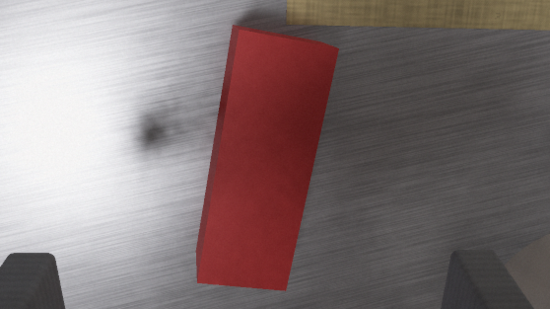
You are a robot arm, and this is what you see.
left-right and up-down from the gripper axis to the spot at pixel [154, 117] = 35 millimetres to the left, 12 millimetres up.
the block at [262, 157] alignment move from the gripper axis = 2 millimetres to the right, 6 millimetres up.
lateral and vertical fingertip move to the spot at pixel [72, 146] = 63 millimetres to the left, 4 millimetres up.
the block at [262, 157] range from camera = 171 millimetres.
